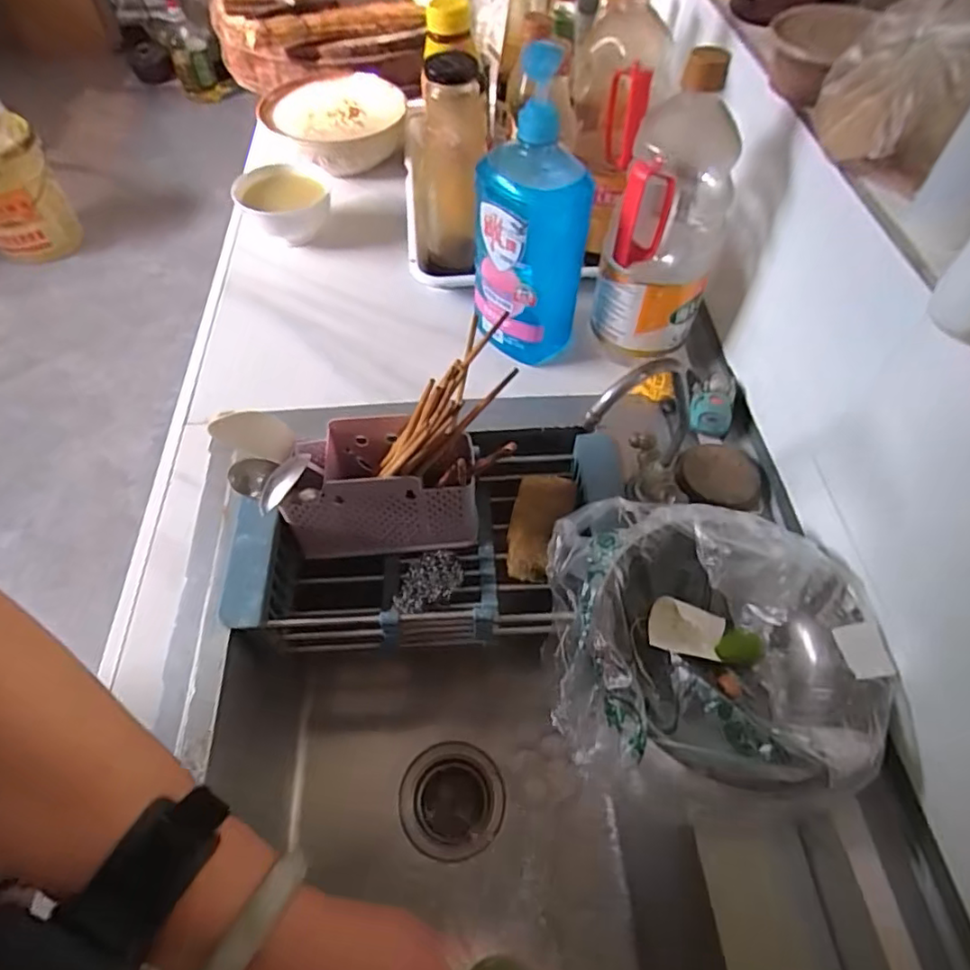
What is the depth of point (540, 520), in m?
0.612
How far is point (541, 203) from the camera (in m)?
0.549
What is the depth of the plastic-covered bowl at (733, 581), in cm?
48.4
